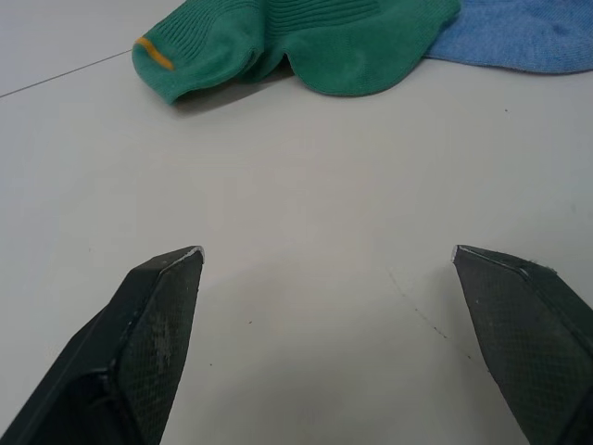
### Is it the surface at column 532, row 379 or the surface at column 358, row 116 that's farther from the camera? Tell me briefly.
Looks like the surface at column 358, row 116.

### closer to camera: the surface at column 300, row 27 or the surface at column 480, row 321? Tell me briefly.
Pretty sure it's the surface at column 480, row 321.

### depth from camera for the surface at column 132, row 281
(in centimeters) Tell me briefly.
Close to 7.1 centimetres.

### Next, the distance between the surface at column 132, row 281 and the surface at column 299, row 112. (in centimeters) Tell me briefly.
About 12.2 centimetres apart.

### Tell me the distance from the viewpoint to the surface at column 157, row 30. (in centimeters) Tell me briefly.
Its depth is about 20.1 centimetres.

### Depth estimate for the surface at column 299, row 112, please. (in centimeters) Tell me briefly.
Its depth is about 17.0 centimetres.

